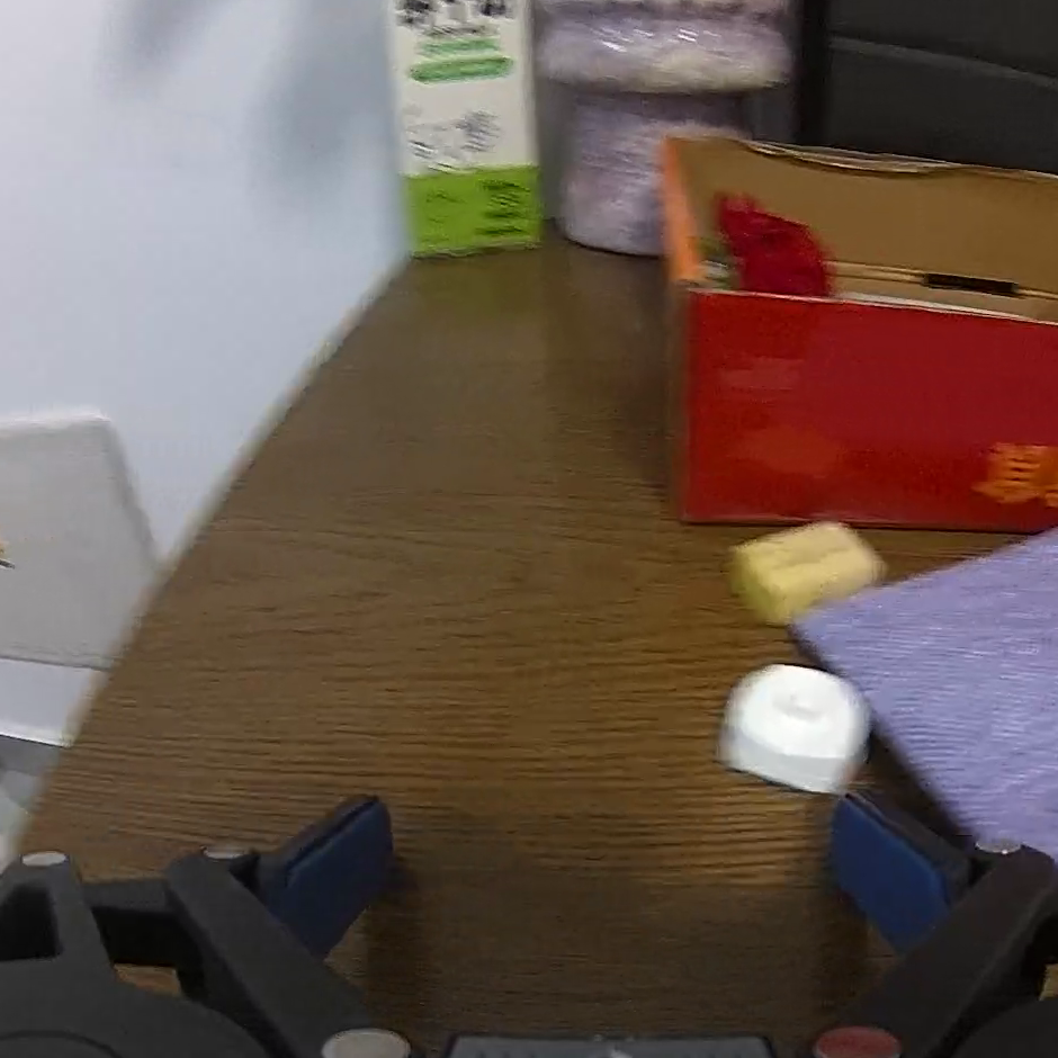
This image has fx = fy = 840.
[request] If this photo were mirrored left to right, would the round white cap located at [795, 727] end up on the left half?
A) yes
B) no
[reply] A
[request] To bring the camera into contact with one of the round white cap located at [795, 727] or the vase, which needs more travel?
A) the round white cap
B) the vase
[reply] B
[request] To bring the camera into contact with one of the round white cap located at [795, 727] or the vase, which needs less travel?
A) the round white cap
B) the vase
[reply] A
